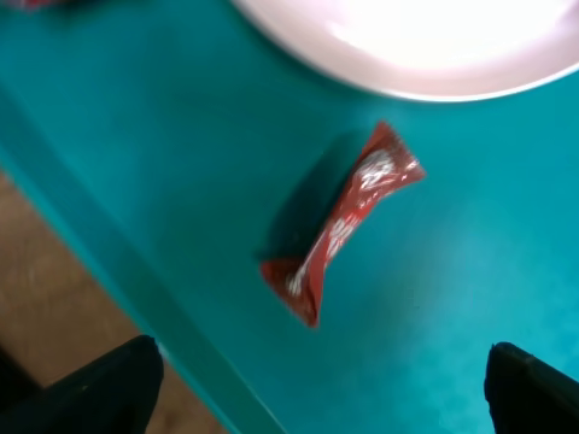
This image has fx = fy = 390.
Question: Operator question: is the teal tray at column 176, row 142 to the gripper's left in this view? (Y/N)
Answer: Y

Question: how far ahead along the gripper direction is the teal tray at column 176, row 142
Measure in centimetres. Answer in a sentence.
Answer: The fingertips would draw even with the teal tray at column 176, row 142 after a forward move of 8.8 centimetres.

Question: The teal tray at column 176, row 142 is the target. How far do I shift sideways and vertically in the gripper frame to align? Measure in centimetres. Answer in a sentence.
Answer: The sideways and vertical offset from the gripper's axis to the teal tray at column 176, row 142 is 6.0 centimetres to the left and 2.9 centimetres up.

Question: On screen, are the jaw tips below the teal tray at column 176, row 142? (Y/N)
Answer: Y.

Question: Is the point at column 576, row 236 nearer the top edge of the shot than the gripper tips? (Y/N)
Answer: Y.

